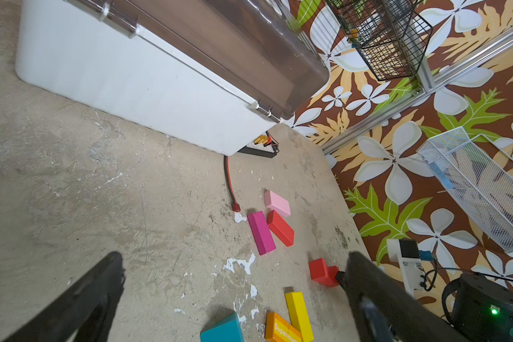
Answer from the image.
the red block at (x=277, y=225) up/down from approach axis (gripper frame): Down 22.6 cm.
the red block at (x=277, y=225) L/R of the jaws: Right.
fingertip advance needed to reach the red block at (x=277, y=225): 23.6 cm.
